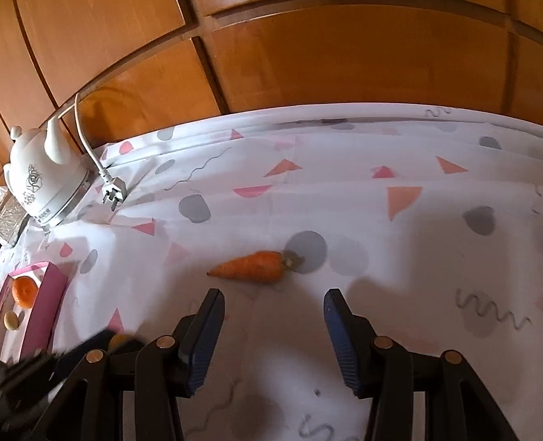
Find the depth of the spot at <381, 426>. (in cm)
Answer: Depth: 4.0 cm.
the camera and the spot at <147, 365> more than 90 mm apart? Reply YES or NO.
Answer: NO.
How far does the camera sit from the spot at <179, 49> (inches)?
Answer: Estimated at 9.8 in.
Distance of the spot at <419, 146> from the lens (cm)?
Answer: I'd say 20.5 cm.
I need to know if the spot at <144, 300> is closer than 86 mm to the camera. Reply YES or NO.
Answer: NO.
